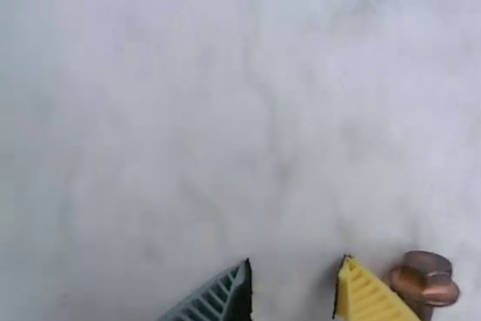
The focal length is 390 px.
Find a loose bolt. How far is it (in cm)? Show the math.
Position in the image: (424, 279)
Edge pixels: (403, 258), (449, 305)
Size in pixels = sqrt((449 - 403)^2 + (305 - 258)^2) = 66 px
True size ≈ 2.0 cm
Depth = focal length * true size / size in pixels = 390 * 2.0 / 66 = 11.8 cm
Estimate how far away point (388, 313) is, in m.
0.102
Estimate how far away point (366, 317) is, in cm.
10.1
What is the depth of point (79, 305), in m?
0.134
